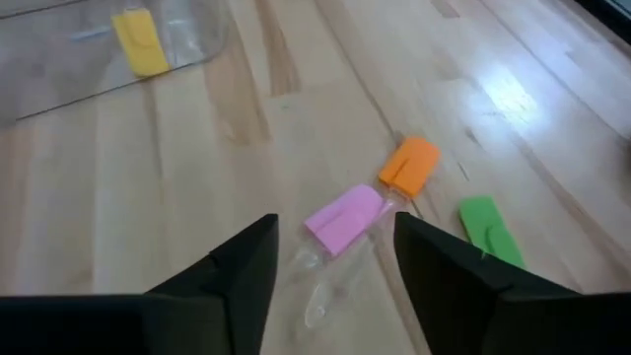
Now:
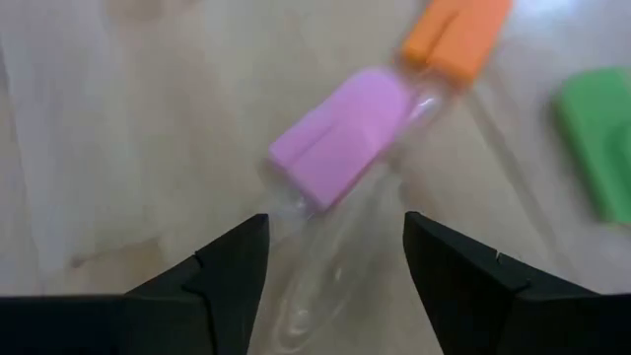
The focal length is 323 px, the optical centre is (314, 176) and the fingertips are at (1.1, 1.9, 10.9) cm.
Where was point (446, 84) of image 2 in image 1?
[400, 196]
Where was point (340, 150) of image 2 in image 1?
[343, 226]
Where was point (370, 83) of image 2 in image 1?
[362, 191]
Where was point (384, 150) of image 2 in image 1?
[366, 228]
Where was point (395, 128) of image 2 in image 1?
[374, 217]
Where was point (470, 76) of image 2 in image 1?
[412, 194]
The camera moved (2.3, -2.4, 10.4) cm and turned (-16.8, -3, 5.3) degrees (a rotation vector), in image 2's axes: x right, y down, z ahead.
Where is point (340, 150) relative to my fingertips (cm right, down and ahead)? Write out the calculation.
In image 1: (343, 226)
Lens distortion: small
Corrected for the turn = (343, 226) rotated by (16.8, 3, -5.3) degrees = (360, 127)
Disparity in y = 127 − 150 = -23 px
Pixels from centre = 127 − 176 = -49 px
Depth = (focal length × move down − pixels from centre × move ahead) / disparity = (323 × (-2.4) − (-49) × 10.4) / (-23) = (-775.2 − (-509.6)) / (-23) = -265.6 / (-23) = 11.5 cm
Right of the camera = (x − centre x) × depth / focal length = (340 − 314) × 11.5 / 323 = 0.9 cm
Down from the camera = (y − centre y) × depth / focal length = (150 − 176) × 11.5 / 323 = -0.9 cm
Offset = (right, down, depth) − fingertips = (0.9, -0.9, 11.5) − (1.1, 1.9, 10.9) = (-0.2, -2.8, 0.6) cm
If I closed now, would that point be between the fingertips? no
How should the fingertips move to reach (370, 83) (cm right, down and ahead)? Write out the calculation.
In image 1: (362, 191)
Lens distortion: small
Corrected for the turn = (362, 191) rotated by (16.8, 3, -5.3) degrees = (378, 89)
Disparity in x = 378 − 370 = 8 px, too small to triangulate
Estimated depth ≈ 12.9 cm
Right of the camera = (x − centre x) × depth / focal length = (370 − 314) × 12.9 / 323 = 2.2 cm
Down from the camera = (y − centre y) × depth / focal length = (83 − 176) × 12.9 / 323 = -3.7 cm
Offset = (right, down, depth) − fingertips = (2.2, -3.7, 12.9) − (1.1, 1.9, 10.9) = (1.1, -5.6, 2.0) cm
If I closed now, would that point be between the fingertips? no
